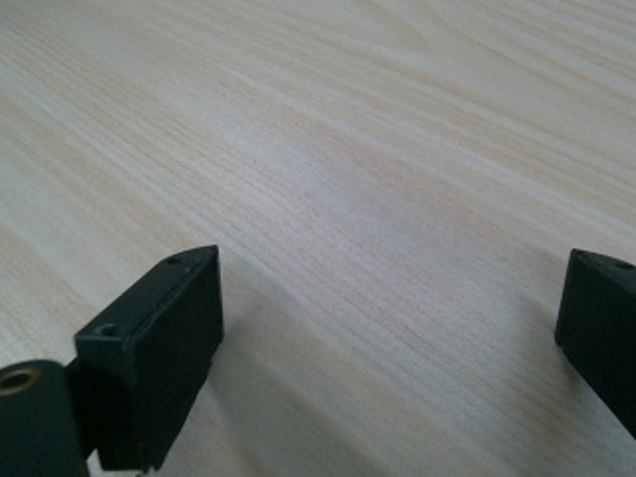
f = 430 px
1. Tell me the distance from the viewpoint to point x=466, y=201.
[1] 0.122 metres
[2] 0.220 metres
[1] 0.122 metres
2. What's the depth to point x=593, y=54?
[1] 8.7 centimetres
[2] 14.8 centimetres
[2] 14.8 centimetres
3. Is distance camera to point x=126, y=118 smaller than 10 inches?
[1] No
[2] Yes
[2] Yes
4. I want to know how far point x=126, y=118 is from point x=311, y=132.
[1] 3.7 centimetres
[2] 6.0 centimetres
[2] 6.0 centimetres
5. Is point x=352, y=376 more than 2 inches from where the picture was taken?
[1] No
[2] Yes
[2] Yes
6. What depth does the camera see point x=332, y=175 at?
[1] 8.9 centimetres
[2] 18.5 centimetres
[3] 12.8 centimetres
[3] 12.8 centimetres
